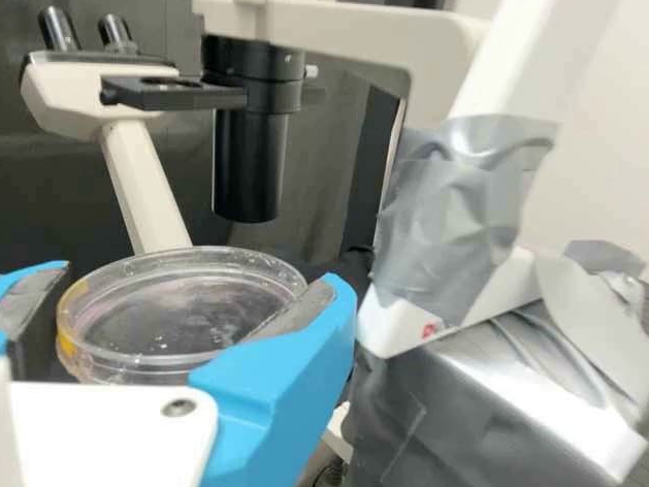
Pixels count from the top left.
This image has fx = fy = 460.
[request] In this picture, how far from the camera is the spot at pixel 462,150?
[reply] 5.9 in
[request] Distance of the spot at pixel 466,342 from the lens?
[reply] 7.3 in
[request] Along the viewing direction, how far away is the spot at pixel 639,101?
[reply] 25.0 in
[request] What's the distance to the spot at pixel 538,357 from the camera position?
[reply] 7.1 in
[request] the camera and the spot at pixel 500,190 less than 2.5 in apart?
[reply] no
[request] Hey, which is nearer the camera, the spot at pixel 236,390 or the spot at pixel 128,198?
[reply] the spot at pixel 236,390
